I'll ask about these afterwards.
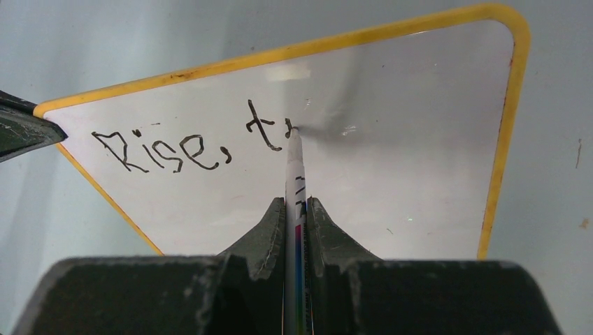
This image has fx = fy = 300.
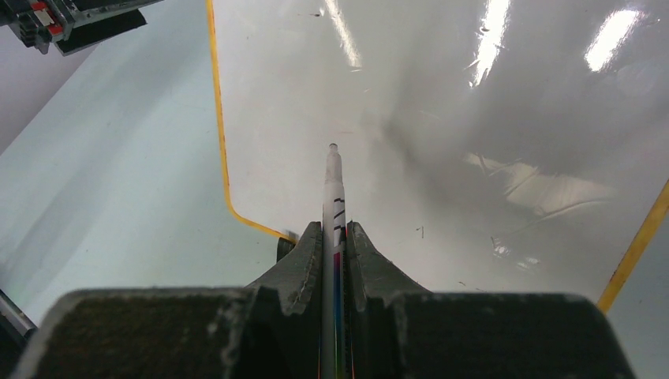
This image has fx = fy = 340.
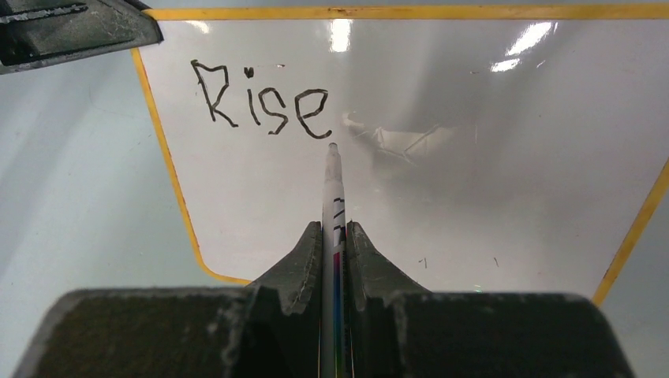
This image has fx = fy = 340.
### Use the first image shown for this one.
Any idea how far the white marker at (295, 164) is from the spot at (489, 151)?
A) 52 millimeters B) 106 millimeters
B)

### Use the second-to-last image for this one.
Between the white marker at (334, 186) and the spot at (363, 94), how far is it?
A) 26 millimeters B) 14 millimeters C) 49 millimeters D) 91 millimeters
D)

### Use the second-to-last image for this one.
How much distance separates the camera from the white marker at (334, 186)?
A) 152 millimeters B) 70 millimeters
A)

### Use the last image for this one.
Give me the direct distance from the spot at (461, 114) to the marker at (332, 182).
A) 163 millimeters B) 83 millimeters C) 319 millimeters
B)

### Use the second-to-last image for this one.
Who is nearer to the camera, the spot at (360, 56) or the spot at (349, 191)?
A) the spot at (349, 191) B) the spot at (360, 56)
B)

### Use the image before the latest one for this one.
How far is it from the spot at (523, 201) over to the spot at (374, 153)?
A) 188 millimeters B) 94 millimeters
B)

